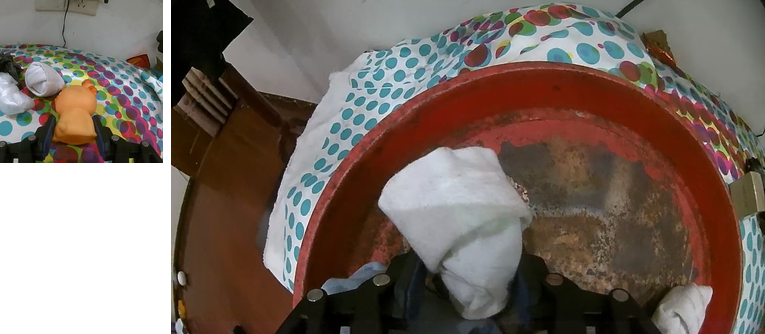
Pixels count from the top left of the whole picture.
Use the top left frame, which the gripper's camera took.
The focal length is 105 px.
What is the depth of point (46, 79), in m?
0.143
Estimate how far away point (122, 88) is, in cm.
20.8
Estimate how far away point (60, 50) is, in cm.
28.5
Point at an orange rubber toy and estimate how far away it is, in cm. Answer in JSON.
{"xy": [75, 108], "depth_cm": 10.6}
